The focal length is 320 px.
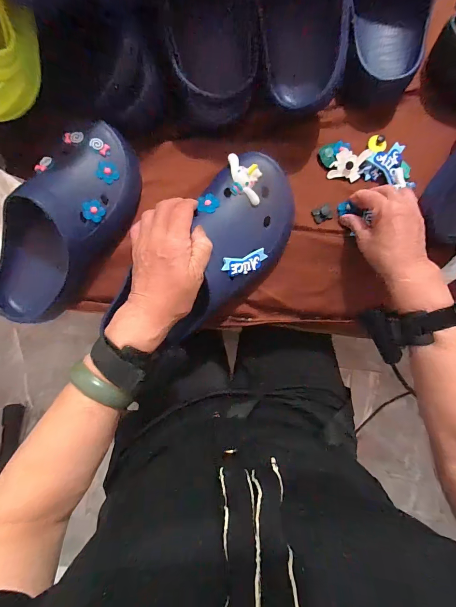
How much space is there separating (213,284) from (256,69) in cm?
25.1

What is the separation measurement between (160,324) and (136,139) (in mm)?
243

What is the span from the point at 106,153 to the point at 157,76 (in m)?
0.10

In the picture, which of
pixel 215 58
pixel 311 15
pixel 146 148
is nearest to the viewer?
pixel 311 15

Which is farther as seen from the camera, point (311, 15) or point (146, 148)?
point (146, 148)

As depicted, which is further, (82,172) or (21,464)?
(82,172)

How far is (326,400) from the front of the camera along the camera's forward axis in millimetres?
431

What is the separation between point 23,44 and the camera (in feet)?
0.99

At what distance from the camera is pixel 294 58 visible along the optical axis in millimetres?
345

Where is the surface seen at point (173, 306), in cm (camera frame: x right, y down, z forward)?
(-5.2, 0.3, 30.0)

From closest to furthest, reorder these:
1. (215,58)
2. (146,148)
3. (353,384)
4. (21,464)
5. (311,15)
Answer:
(21,464), (311,15), (215,58), (146,148), (353,384)

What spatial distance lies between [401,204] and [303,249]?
12.5 cm

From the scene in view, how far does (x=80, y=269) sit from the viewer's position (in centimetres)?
38.2

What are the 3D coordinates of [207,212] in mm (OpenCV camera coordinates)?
(-22, -102, 352)

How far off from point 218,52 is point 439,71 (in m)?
0.29

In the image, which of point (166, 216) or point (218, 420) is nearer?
point (166, 216)

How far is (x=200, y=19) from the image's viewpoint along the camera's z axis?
0.33 metres

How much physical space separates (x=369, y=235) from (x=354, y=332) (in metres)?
0.12

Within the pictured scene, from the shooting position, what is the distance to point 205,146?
0.41 metres

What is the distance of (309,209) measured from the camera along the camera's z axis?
43.0 cm

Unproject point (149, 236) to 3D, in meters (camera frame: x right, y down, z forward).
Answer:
(-0.077, -0.067, 0.312)

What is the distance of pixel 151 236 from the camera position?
0.31 metres

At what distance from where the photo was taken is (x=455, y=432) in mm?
303
